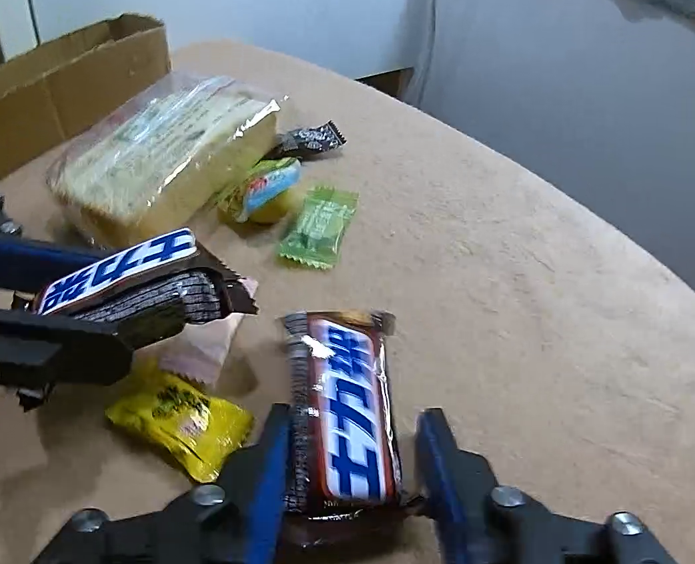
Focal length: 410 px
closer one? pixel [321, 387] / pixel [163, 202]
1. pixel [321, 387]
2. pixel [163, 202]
1. pixel [321, 387]
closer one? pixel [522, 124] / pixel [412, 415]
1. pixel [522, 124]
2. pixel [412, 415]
2. pixel [412, 415]
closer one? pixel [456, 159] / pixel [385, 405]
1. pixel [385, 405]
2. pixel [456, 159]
1. pixel [385, 405]
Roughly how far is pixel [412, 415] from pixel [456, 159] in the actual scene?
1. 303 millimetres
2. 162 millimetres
2. 162 millimetres
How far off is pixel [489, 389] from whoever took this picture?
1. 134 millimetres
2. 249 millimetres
1. 134 millimetres
